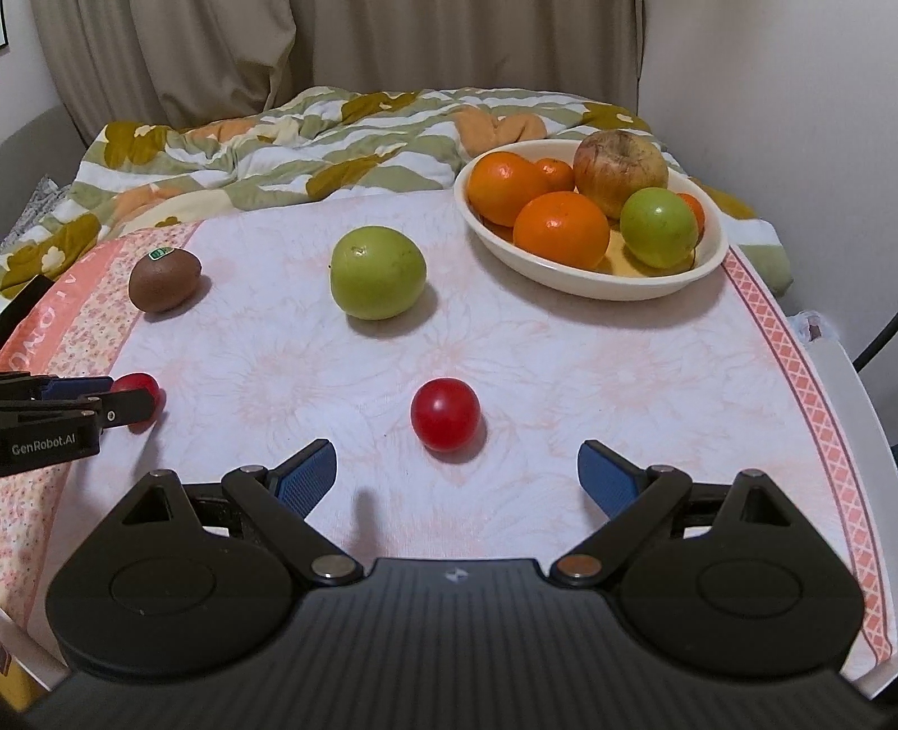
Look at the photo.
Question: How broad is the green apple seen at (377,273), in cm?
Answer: About 5.4 cm.

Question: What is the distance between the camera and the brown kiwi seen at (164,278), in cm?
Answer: About 24.5 cm.

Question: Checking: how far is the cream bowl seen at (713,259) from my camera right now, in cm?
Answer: About 22.1 cm.

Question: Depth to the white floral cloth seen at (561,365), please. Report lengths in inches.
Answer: About 8.5 in.

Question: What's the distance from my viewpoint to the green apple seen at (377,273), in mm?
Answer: About 216 mm.

